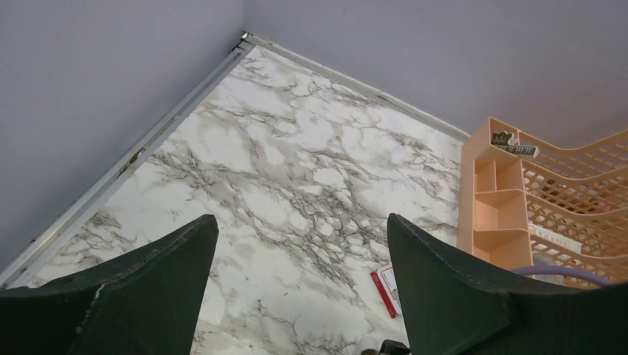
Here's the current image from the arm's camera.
viewer distance to the thin metal strip at [22, 269] = 38 centimetres.
lateral correction for the thin metal strip at [22, 269] = Left: 34 centimetres.
